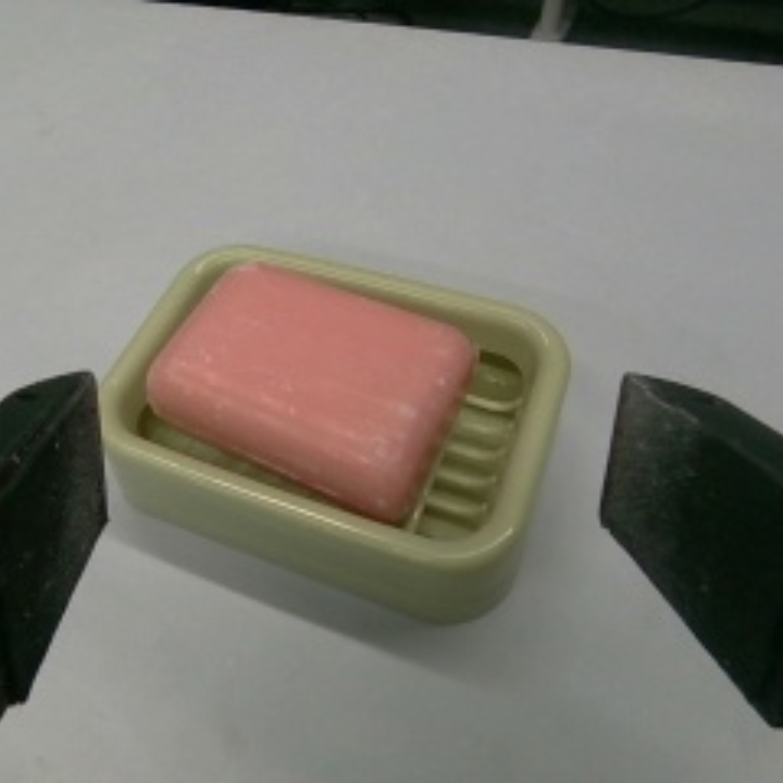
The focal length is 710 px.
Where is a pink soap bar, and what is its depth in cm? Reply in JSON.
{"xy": [308, 376], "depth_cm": 18.2}
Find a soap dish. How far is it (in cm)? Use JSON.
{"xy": [432, 562], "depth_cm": 16.3}
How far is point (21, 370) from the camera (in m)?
0.25
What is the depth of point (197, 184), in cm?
30.2
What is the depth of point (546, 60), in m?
0.32
